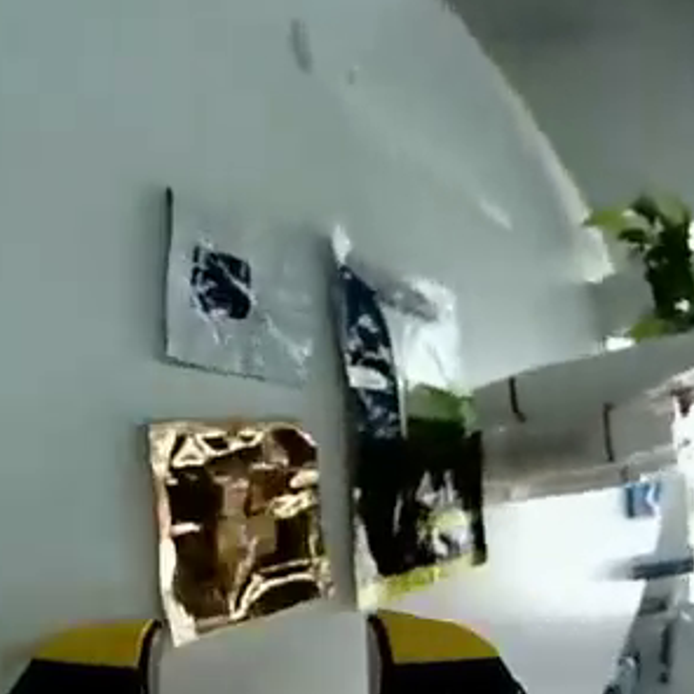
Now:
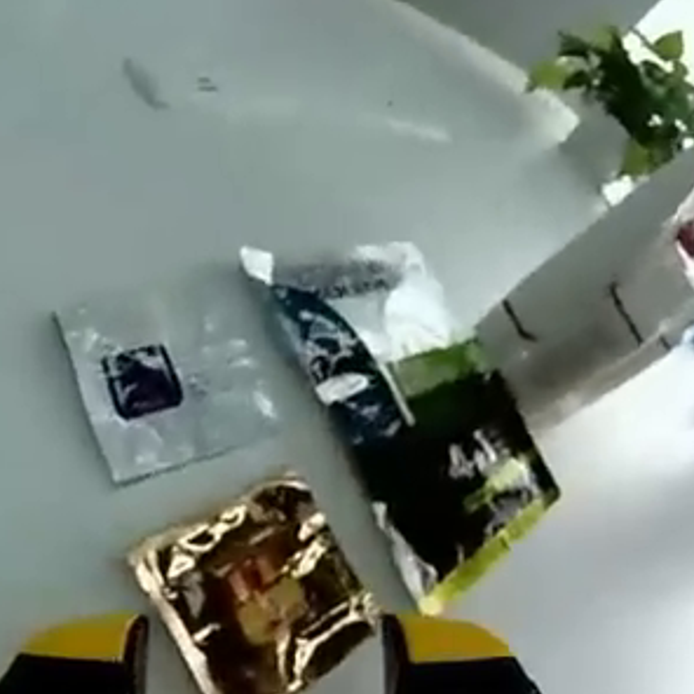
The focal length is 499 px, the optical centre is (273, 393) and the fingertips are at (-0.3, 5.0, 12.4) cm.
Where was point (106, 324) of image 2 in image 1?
[208, 222]
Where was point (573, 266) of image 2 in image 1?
[577, 372]
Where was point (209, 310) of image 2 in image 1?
[291, 258]
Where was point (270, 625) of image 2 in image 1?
[239, 549]
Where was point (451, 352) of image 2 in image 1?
[449, 398]
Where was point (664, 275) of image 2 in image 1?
[652, 419]
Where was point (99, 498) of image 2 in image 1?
[148, 363]
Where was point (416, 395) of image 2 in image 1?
[414, 416]
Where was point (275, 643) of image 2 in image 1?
[236, 568]
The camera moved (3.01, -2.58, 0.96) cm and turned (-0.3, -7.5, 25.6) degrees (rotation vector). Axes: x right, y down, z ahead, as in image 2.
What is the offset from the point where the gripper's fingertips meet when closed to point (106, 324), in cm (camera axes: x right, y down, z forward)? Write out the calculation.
Match in image 1: (208, 222)
Lens distortion: small
With the camera's turn undone = (208, 222) rotated by (0.3, 7.5, -25.6) degrees = (205, 252)
Parallax in x = 205 - 106 = 99 px
Pixels from centre = 205 - 273 = -68 px
Depth = (focal length * move right - pixels from centre * move ahead) / parallax = (499 * 3.01 - (-68) * 0.96) / 99 = (1501.99 - (-65.28)) / 99 = 1567.27 / 99 = 15.8 cm
Right of the camera ~ -5.6 cm
Down from the camera ~ -2.3 cm
Offset = (right, down, depth) - fingertips = (-5.6, -2.3, 15.8) - (-0.3, 5.0, 12.4) = (-5.3, -7.3, 3.4) cm
Between the fingers? no
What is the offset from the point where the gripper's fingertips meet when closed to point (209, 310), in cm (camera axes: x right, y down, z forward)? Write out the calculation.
Match in image 1: (291, 258)
Lens distortion: small
With the camera's turn undone = (291, 258) rotated by (0.3, 7.5, -25.6) degrees = (293, 246)
Parallax in x = 293 - 209 = 84 px
Pixels from centre = 293 - 273 = 20 px
Depth = (focal length * move right - pixels from centre * move ahead) / parallax = (499 * 3.01 - 20 * 0.96) / 84 = (1501.99 - 19.2) / 84 = 1482.79 / 84 = 17.7 cm
Right of the camera = (x - centre x) * depth / focal length = (209 - 273) * 17.7 / 499 = -2.3 cm
Down from the camera = (y - centre y) * depth / focal length = (310 - 393) * 17.7 / 499 = -2.9 cm
Offset = (right, down, depth) - fingertips = (-2.3, -2.9, 17.7) - (-0.3, 5.0, 12.4) = (-2.0, -7.9, 5.3) cm
Between the fingers? no
